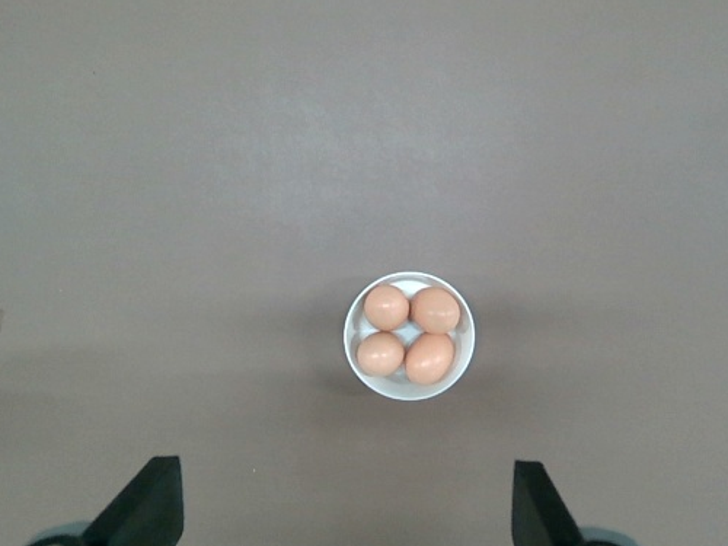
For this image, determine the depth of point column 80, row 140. Roughly 21.7 inches
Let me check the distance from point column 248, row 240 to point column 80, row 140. Roughly 7.4 inches
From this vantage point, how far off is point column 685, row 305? Roughly 22.0 inches
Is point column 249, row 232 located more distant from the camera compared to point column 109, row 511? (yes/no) Yes
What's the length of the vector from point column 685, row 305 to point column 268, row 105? Roughly 18.2 inches
